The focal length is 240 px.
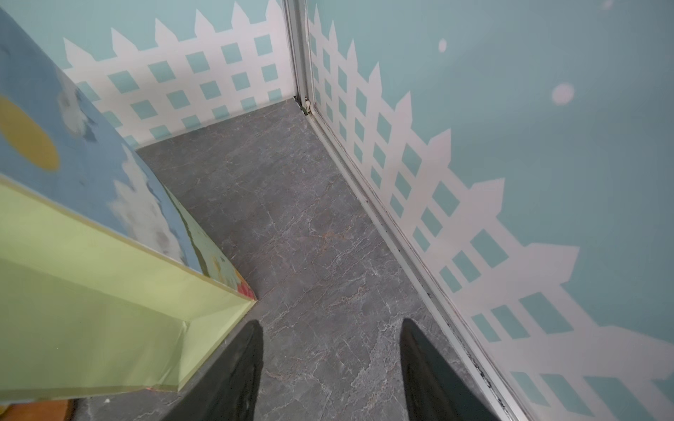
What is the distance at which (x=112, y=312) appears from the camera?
164 millimetres

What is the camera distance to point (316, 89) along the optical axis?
50.4 centimetres

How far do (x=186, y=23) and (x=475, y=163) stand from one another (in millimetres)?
456

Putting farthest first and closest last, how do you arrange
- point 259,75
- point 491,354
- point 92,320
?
1. point 259,75
2. point 491,354
3. point 92,320

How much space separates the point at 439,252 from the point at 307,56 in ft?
1.344

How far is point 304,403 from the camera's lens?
0.803 feet

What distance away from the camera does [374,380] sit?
0.256 meters

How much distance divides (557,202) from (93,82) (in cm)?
59.5

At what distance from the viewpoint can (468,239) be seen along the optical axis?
0.251 metres

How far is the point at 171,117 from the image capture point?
44.5 cm

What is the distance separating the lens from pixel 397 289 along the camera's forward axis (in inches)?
11.86

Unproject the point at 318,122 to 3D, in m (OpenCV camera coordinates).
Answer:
(-0.040, -0.171, 0.485)

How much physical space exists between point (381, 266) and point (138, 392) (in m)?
0.294

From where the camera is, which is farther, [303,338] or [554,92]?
[303,338]

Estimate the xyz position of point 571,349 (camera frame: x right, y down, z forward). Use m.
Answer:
(0.183, 0.101, 0.195)

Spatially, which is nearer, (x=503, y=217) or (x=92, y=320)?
(x=92, y=320)

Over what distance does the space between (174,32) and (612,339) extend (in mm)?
590

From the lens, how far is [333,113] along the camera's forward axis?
1.537 feet

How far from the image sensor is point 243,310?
10.96 inches

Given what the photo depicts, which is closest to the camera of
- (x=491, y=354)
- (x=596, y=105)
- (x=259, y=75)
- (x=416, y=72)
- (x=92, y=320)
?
(x=596, y=105)

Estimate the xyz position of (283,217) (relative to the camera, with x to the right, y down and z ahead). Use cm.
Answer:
(-8.0, 0.9, 35.1)

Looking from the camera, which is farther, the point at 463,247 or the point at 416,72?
the point at 463,247

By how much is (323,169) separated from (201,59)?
0.283 meters
